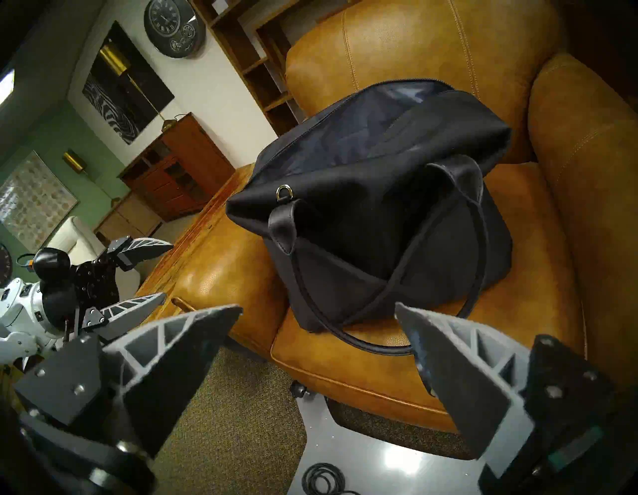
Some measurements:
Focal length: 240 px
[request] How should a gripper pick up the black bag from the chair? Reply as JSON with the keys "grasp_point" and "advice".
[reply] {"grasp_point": "handles", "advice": "Close the gripper around the handles and lift slowly, keeping the bag upright so nothing falls out."}
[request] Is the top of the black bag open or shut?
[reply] The top of the bag is open.
[request] What distance is there between the bag at (379, 213) and the point at (471, 283)?
[reply] Roughly 182 millimetres
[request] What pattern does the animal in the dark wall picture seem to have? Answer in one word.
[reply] Striped
